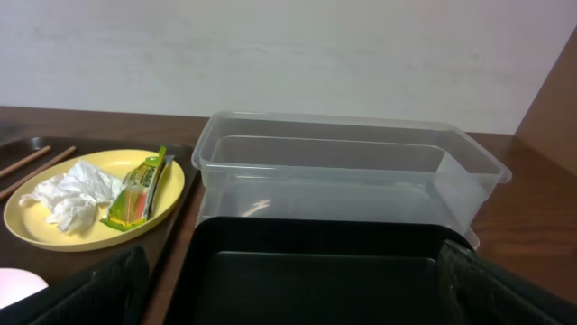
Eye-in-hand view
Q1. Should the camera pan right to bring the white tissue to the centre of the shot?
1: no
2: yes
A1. 1

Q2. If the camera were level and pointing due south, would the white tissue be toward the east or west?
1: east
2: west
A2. 1

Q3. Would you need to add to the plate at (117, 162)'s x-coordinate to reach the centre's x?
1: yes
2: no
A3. 1

